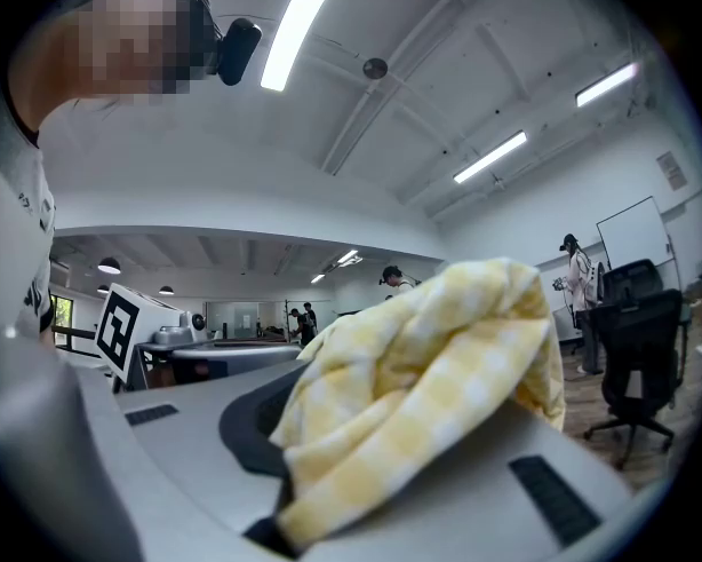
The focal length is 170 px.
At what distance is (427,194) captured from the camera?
2889 mm

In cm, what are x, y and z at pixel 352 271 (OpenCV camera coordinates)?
(5.6, -30.3, 570.3)

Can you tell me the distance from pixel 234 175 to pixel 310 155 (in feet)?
3.578

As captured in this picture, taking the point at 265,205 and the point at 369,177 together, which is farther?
the point at 369,177

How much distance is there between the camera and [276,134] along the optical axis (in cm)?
165.7

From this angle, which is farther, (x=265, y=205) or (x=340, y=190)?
(x=340, y=190)

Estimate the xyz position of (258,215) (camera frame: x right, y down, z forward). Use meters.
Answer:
(-0.984, -0.701, 1.639)

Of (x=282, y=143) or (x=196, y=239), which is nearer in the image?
(x=282, y=143)

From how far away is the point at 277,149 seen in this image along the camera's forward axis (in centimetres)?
188.8

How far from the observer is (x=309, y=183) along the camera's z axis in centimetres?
205.8

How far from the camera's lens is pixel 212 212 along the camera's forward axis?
1380 mm

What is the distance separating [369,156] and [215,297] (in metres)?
5.960

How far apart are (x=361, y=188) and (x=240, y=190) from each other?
5.808 feet

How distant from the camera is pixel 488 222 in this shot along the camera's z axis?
268.3 cm

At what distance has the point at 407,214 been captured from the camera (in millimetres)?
2990

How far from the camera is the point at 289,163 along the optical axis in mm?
1965

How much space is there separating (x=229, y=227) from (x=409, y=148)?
100.96 inches

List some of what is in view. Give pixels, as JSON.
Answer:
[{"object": "fabric", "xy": [429, 362]}]
